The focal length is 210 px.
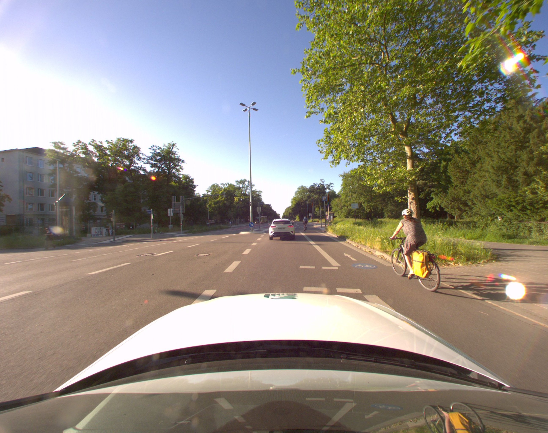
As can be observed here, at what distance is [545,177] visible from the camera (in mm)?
20055

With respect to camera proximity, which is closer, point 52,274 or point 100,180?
point 52,274

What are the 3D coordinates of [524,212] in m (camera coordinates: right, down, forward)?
(24.29, -0.28, 20.16)

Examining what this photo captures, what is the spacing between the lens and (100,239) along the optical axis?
24.6m

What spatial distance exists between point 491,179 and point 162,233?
4259 cm

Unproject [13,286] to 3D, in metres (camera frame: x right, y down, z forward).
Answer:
(-6.46, 1.72, 5.01)

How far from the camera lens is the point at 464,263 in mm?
6125

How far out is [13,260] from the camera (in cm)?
972

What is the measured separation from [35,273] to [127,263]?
2.42m

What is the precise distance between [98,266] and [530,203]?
3340 cm

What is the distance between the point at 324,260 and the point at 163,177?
39728 millimetres

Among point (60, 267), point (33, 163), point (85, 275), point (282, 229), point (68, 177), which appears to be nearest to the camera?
point (85, 275)

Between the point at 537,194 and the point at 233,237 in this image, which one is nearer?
the point at 233,237

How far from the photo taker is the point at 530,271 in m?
5.09

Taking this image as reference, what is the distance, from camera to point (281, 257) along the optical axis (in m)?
7.78

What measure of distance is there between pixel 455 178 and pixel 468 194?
177 inches

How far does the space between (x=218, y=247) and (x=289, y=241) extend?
4.52 metres

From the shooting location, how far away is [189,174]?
5545 centimetres

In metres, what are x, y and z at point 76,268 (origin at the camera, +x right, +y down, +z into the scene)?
(-6.88, 1.79, 7.01)

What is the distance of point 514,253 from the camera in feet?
23.3

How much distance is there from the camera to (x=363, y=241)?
31.4 ft

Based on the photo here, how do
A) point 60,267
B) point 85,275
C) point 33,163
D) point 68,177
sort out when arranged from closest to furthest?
point 85,275
point 60,267
point 68,177
point 33,163

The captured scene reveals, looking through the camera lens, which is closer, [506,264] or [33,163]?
[506,264]
